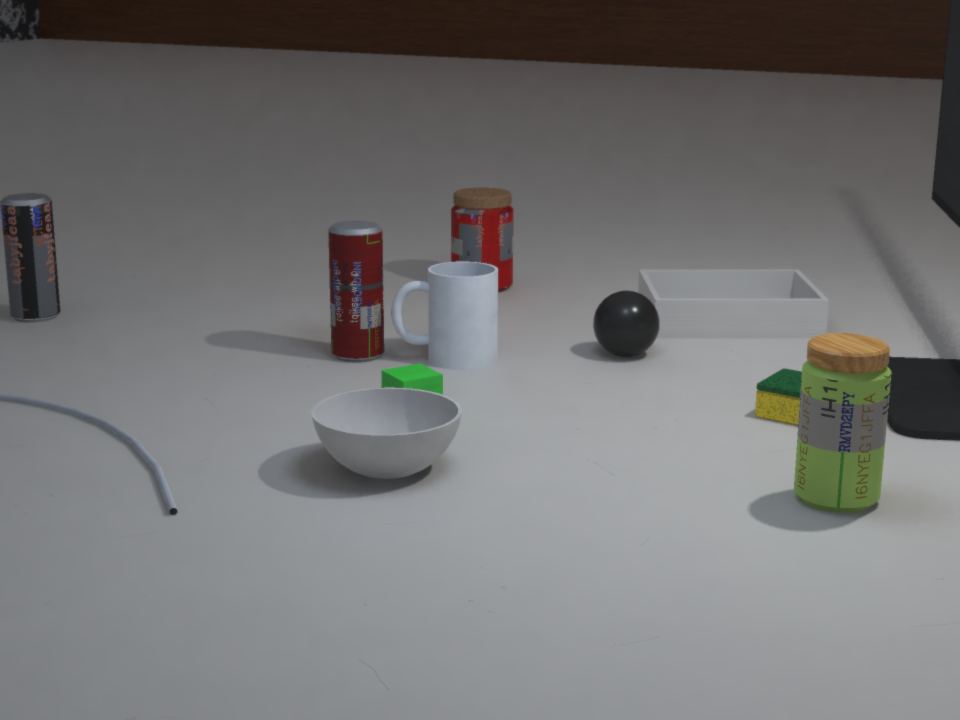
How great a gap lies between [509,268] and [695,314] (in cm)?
27.8

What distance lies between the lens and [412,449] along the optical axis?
111.4 centimetres

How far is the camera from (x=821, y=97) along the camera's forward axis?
3720mm

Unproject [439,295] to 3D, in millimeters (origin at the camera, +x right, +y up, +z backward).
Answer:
(-39, 62, -1417)

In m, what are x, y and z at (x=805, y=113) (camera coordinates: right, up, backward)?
(0.757, 0.573, -3.400)

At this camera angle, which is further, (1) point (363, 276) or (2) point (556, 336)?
(2) point (556, 336)

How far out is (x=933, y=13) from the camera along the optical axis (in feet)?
13.55

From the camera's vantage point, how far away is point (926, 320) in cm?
161.8

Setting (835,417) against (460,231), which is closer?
(835,417)

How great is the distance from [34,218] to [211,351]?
25.7 cm

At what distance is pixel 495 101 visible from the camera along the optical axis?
11.814ft

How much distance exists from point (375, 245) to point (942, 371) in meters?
0.56

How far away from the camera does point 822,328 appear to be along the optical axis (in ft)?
5.06

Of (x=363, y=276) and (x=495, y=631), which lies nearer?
(x=495, y=631)

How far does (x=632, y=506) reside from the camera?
1.10 meters

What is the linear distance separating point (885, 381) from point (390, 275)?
0.86 m

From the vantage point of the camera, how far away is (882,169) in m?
2.62
